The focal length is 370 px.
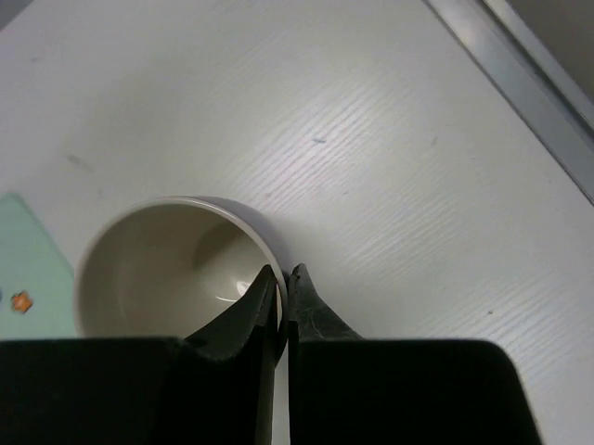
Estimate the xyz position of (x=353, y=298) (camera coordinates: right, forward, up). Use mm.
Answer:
(37, 247, -50)

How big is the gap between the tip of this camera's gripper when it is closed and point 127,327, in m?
0.074

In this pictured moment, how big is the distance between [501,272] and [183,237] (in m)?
0.199

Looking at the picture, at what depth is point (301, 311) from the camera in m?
0.094

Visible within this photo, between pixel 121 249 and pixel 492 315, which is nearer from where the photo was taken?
pixel 121 249

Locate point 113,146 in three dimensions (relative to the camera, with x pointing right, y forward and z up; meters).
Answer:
(-0.135, 0.266, 0.058)

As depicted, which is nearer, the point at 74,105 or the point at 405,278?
the point at 405,278

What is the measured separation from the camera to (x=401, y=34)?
24.3cm

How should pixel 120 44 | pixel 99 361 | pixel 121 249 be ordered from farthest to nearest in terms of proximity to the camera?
pixel 120 44, pixel 121 249, pixel 99 361

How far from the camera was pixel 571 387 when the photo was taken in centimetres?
23.2

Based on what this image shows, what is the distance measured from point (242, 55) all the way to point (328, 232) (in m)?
0.137

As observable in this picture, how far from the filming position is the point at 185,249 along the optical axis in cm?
19.3

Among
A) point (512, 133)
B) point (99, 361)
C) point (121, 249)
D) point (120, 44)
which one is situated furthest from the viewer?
point (120, 44)

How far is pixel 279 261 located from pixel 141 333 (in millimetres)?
108

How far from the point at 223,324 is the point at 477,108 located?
0.226m

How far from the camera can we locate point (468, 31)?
239 millimetres

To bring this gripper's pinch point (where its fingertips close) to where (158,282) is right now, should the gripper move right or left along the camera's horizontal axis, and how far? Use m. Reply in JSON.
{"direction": "left", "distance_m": 0.064}

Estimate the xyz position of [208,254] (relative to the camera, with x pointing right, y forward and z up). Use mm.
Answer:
(-51, 206, -16)

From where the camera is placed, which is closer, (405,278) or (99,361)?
(99,361)

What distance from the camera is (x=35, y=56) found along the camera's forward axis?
27.4 centimetres

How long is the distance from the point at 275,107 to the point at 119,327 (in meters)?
0.169

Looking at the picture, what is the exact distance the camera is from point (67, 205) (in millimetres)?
270

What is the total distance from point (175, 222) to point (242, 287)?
0.060m

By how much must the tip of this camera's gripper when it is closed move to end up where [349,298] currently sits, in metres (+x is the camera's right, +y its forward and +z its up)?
(0.039, 0.098, -0.030)

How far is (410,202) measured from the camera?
0.796ft

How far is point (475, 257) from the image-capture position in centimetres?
23.8

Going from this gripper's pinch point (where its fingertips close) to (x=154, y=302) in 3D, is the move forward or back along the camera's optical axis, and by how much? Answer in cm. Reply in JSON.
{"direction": "forward", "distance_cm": 2.6}
